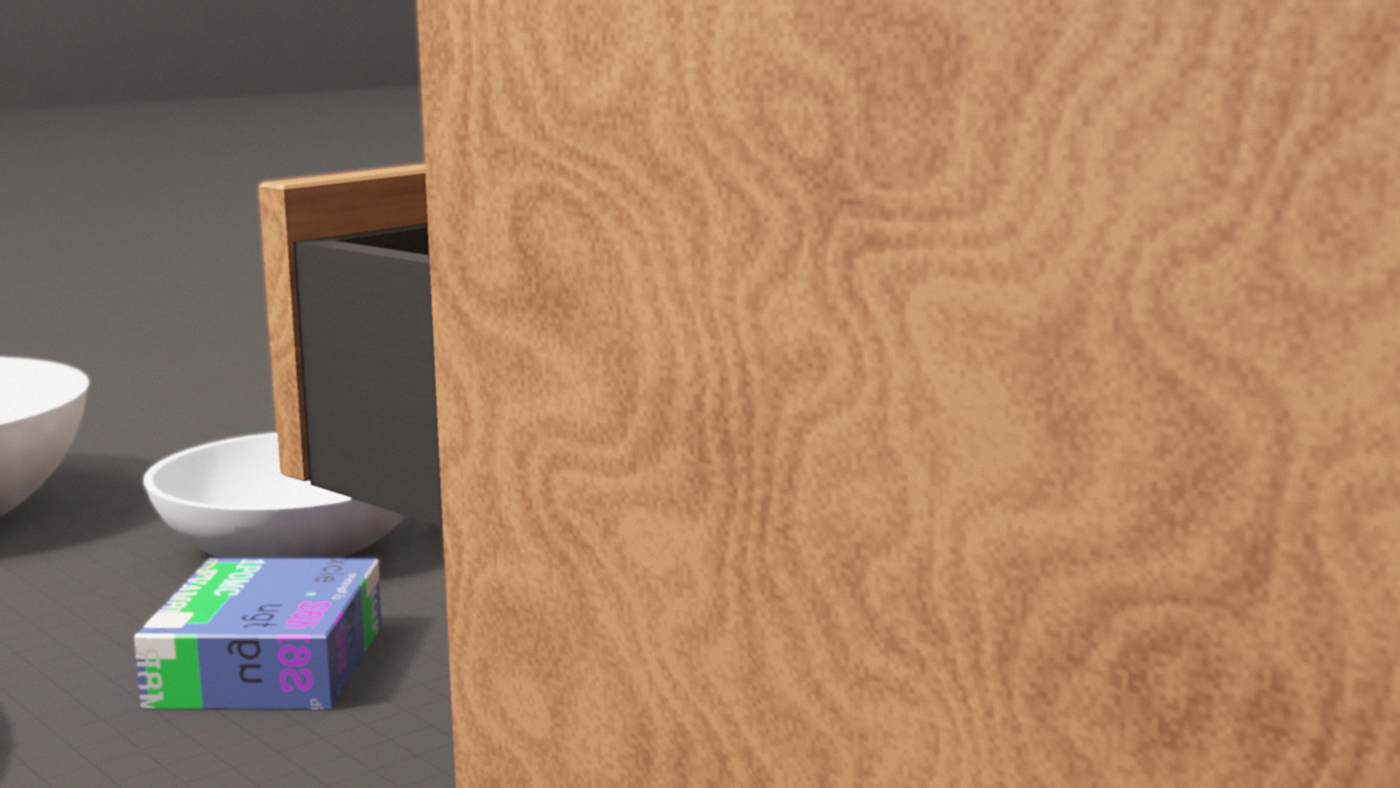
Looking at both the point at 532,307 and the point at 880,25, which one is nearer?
the point at 880,25

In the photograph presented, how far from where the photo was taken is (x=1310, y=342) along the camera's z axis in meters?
0.27

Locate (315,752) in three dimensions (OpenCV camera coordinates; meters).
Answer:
(-0.133, 0.124, 0.599)

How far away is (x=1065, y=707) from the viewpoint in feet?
1.04

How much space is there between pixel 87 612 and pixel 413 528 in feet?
0.54

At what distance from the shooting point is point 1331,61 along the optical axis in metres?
0.26

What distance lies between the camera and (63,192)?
217.7 centimetres

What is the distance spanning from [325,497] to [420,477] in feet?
1.31

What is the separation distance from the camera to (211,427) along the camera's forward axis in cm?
103.3

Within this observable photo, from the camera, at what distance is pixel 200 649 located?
2.064 ft

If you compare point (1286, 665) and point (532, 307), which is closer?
point (1286, 665)

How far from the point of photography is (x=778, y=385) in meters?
0.35

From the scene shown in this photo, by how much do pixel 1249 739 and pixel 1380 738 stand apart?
23 mm

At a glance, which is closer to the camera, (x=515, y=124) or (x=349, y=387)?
(x=515, y=124)

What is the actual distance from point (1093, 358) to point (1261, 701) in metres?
0.06

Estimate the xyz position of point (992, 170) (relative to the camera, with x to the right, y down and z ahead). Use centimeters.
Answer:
(5.2, -3.9, 30.5)

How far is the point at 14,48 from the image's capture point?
353.0 cm
